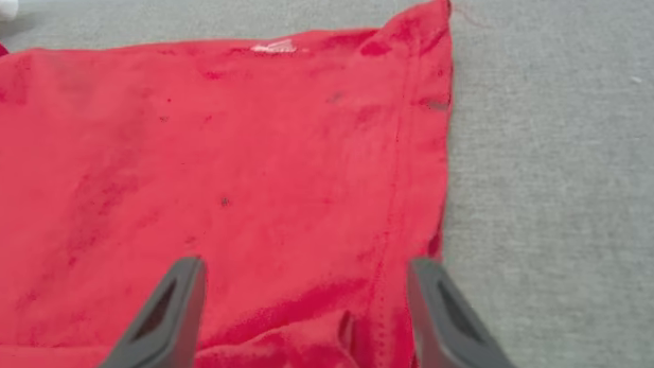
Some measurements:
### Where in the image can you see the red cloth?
282,184

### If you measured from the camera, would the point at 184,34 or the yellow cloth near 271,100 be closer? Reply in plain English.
I don't see the yellow cloth anywhere in the frame.

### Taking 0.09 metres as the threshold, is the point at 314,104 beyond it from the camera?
Yes

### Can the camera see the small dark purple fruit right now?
No

